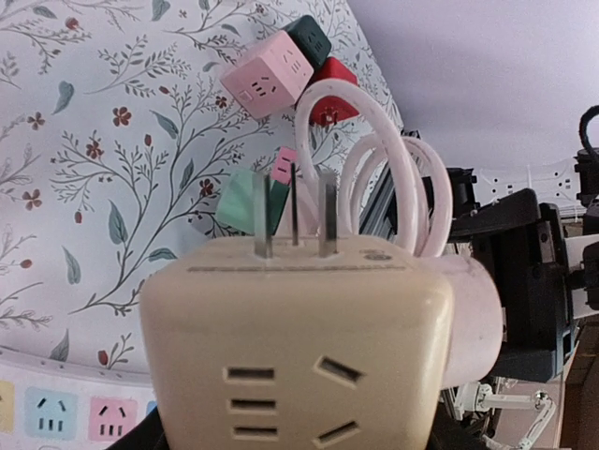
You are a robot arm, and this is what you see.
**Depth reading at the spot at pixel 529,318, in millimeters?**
around 164 millimeters

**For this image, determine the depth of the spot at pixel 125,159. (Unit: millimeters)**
around 216 millimeters

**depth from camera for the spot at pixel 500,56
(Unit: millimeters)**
around 505 millimeters

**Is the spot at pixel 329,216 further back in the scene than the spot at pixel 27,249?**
no

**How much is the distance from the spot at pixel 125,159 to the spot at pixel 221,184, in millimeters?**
around 93 millimeters

